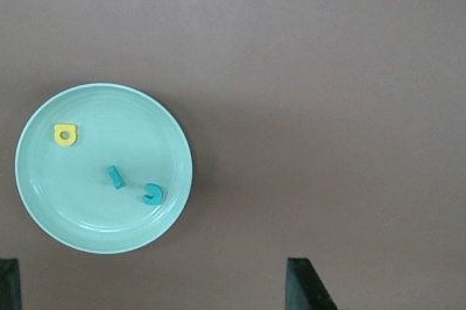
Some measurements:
Check whether the width of the green plate located at (126, 132) is under 300mm. Yes
How far off is the green plate located at (126, 132) from whoever took this picture (millimeters)? Number only. 516
